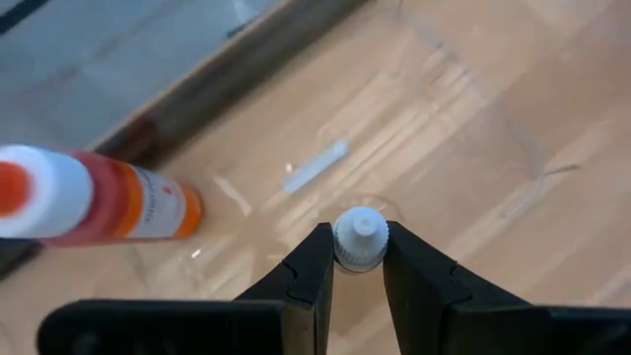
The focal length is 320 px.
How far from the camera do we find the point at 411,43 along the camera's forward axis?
0.205 m

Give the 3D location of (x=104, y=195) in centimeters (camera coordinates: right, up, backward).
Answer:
(-7.5, -0.5, -11.1)

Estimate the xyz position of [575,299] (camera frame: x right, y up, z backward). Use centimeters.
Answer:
(14.4, -6.7, -17.8)

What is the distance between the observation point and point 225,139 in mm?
198

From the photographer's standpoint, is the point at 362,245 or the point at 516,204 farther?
the point at 516,204

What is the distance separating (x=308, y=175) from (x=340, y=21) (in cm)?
10.4

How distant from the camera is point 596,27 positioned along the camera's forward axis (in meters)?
0.201

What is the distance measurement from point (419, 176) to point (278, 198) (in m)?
0.085

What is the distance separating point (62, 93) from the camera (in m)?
0.208

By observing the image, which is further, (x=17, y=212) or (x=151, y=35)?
(x=151, y=35)

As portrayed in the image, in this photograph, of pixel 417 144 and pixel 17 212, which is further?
pixel 417 144

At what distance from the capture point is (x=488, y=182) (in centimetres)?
18.9

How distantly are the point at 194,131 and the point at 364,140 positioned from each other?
106 mm

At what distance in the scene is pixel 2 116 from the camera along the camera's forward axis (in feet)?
0.677

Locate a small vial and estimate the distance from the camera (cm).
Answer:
[360,238], 8.8 cm

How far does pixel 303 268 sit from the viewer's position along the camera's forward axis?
71mm

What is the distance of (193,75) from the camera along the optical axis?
190mm

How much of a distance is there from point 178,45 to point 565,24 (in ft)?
0.824
